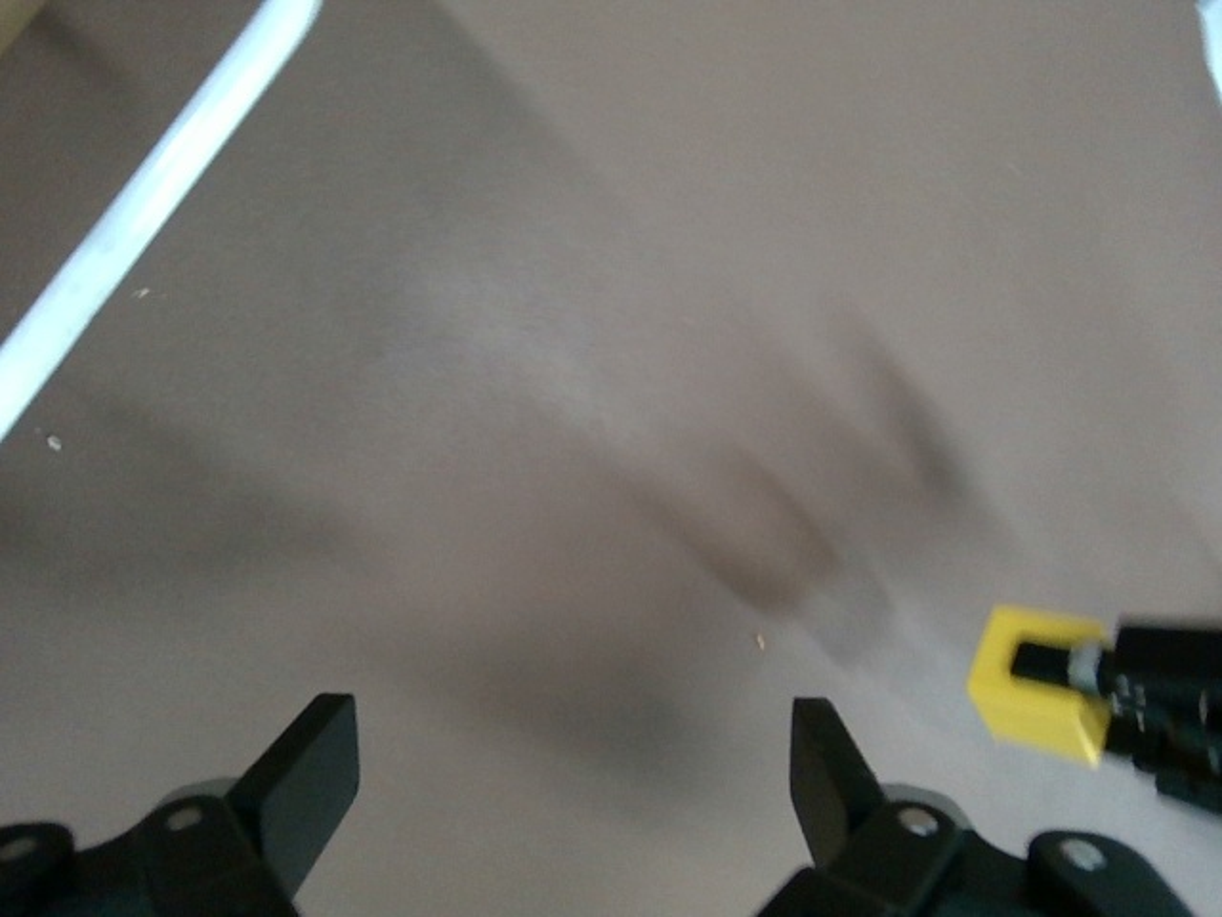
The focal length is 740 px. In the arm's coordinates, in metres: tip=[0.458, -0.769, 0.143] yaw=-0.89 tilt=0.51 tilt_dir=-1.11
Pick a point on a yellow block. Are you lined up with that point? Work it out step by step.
Yellow block: pixel (1051, 717)
Where the gripper would land: (413, 567)
Gap right in the image ≈ 0.224 m
Gap up in the image ≈ -0.070 m
Image right, in the arm's axes = (cos(yaw), sin(yaw)) = (cos(-0.89), sin(-0.89)) = (0.629, -0.777)
Image up, in the arm's axes = (-sin(yaw), cos(yaw)) = (0.777, 0.629)
Move = gap right × image right + gap up × image up = 0.224 × (0.629, -0.777) + (-0.070) × (0.777, 0.629) = (0.087, -0.218) m
New position = tip + move = (0.458, -0.769) + (0.087, -0.218) = (0.545, -0.987) m
Distance to move = √(0.087² + (-0.218)²) = 0.235 m
Lined up (within 0.02 m)? 0.235 ≥ 0.02, so no
